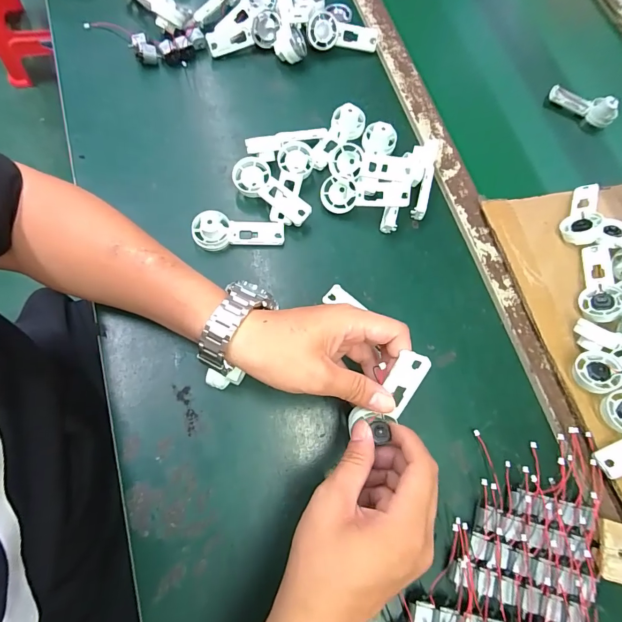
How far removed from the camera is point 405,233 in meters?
0.421

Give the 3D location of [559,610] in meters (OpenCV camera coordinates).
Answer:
(0.204, 0.246, 0.306)

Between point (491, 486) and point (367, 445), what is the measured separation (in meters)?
0.141

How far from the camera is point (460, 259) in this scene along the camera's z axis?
417mm

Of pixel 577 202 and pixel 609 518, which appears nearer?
pixel 609 518

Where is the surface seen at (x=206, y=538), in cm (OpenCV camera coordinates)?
(-8.7, 19.0, 31.1)

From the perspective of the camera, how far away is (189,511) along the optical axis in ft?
1.037

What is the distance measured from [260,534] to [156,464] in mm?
107

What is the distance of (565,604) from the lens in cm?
30.8

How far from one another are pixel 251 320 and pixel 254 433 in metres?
0.124

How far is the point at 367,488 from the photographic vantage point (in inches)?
11.62

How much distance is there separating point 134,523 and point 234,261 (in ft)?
0.838

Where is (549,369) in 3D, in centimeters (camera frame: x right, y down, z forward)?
(24.7, 6.1, 38.7)

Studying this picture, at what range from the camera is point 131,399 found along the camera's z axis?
340 millimetres

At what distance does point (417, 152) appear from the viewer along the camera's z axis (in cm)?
42.5

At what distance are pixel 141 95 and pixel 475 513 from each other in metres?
0.571

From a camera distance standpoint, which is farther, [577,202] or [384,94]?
[384,94]

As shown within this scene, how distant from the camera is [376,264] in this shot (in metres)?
0.406

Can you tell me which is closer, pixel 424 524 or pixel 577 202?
pixel 424 524

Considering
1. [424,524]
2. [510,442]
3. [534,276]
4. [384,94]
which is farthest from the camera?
[384,94]

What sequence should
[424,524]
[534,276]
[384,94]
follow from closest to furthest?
[424,524] < [534,276] < [384,94]

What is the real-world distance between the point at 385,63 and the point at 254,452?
0.516m

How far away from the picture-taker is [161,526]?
0.311 meters
